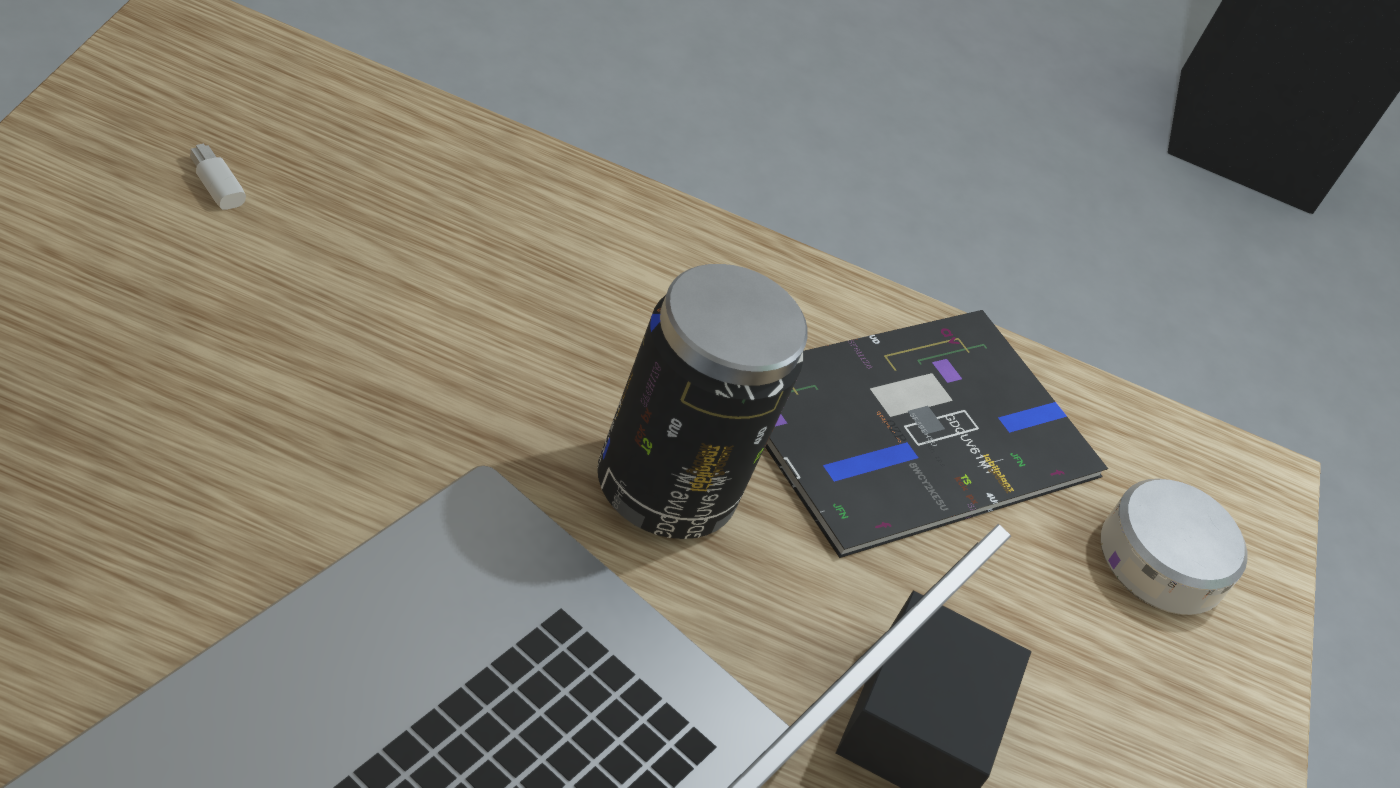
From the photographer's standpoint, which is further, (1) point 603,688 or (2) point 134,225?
(2) point 134,225

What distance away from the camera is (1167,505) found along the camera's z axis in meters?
1.091

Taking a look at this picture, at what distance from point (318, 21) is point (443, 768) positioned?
154.2 cm

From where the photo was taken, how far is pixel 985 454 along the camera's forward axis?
1.114 m

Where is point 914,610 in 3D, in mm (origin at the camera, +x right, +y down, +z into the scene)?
(88, 89, 726)

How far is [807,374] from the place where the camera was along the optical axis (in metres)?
1.118

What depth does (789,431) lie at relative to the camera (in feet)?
3.541

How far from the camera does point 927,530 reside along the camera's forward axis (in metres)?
1.067

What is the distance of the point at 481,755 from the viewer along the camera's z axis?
2.838ft

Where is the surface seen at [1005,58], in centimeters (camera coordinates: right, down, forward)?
(44.9, -49.3, 259.9)

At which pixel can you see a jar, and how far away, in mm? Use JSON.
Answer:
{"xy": [702, 400], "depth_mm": 920}

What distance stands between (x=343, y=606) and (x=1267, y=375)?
1643 mm

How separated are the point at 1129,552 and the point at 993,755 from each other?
209mm

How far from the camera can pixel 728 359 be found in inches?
35.66

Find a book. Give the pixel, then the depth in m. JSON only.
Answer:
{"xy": [922, 433], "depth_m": 1.111}

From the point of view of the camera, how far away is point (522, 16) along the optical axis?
2.336 m

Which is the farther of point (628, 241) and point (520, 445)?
point (628, 241)

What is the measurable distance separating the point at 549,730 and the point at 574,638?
0.060m

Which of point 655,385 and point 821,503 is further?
point 821,503
